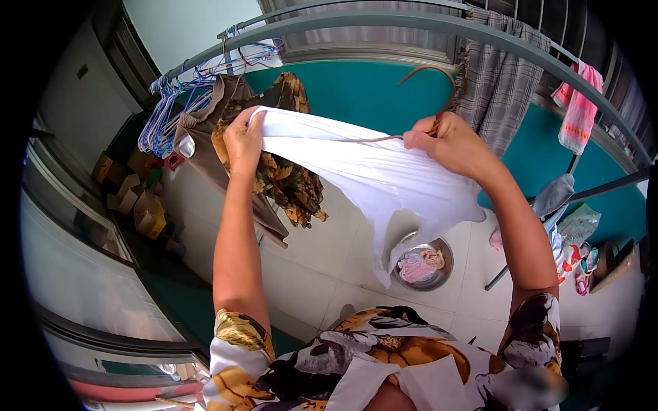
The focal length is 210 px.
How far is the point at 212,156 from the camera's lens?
51.9 cm

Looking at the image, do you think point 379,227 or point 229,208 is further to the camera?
point 379,227

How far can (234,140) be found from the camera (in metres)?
0.271

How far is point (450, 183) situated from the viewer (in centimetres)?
29.3

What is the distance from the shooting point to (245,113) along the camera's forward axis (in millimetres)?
273

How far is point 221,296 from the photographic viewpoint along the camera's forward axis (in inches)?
9.88

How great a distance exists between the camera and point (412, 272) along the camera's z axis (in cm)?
128.5

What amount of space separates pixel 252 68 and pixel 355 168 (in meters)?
1.134

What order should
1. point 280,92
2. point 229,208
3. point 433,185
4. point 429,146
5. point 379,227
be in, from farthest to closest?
point 280,92, point 379,227, point 433,185, point 229,208, point 429,146

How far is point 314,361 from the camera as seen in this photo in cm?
21.2

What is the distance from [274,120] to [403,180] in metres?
0.225

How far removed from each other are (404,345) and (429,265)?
123.1 centimetres

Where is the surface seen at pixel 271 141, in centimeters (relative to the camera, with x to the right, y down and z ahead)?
(-11.4, -11.6, 31.5)

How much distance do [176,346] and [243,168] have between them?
27.36 inches

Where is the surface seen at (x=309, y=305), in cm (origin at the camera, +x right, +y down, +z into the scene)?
(-23.6, 67.4, 141.7)

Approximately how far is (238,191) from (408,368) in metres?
0.318

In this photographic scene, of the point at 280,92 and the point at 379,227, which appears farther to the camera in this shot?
the point at 280,92

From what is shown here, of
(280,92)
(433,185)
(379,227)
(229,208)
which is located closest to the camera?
(229,208)

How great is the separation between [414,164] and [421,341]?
238 millimetres

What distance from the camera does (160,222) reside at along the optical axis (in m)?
1.497

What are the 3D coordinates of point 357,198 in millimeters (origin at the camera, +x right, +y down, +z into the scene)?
(30, -29, 406)

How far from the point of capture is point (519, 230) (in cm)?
17.8
